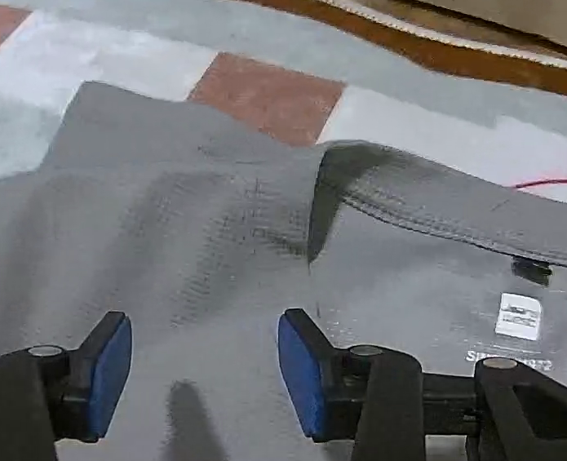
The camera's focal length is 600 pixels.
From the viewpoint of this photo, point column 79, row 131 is 25.7 centimeters away.
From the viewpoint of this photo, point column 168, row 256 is 22.1 centimeters away.
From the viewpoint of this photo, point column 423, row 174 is 23.0 centimeters away.
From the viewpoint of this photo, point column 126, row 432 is 19.3 centimeters away.
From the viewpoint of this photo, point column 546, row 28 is 27.5 centimeters away.
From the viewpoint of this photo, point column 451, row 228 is 22.1 centimeters away.
